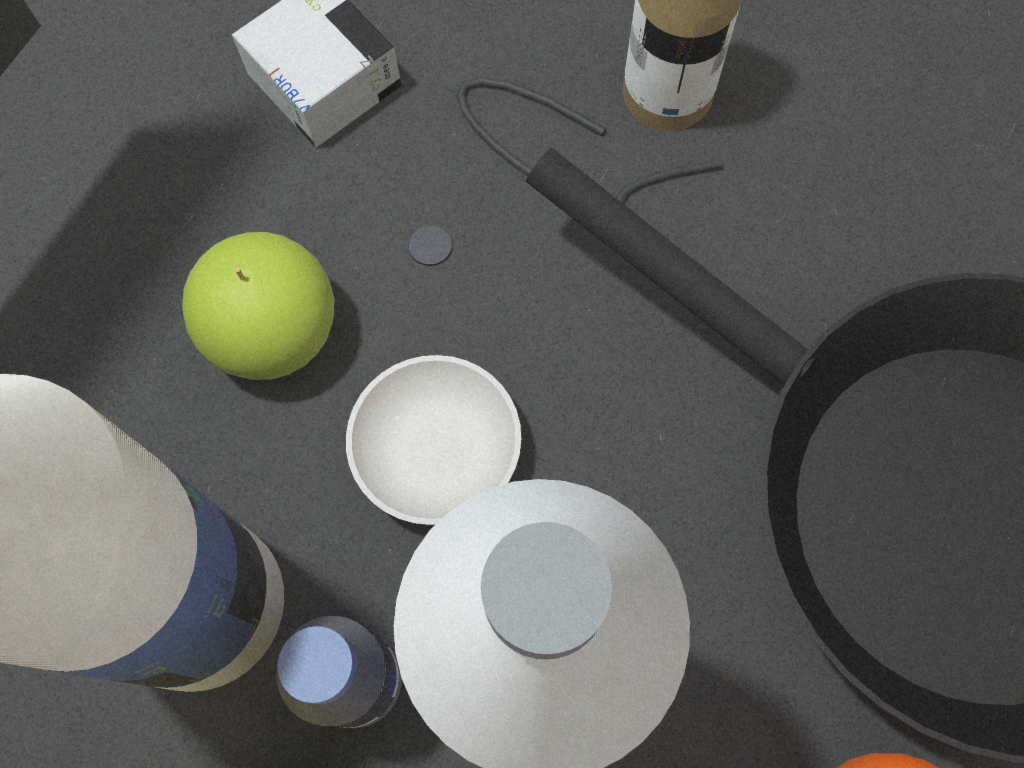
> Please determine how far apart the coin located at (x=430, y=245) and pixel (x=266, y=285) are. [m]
around 0.114 meters
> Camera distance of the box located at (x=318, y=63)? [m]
around 0.611 meters
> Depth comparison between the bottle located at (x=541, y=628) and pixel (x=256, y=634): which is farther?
pixel (x=256, y=634)
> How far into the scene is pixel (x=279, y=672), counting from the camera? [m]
around 0.436 meters
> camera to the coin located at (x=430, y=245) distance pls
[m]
around 0.616 meters
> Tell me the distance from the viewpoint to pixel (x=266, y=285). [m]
around 0.535 meters
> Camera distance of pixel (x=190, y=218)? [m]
around 0.625 meters
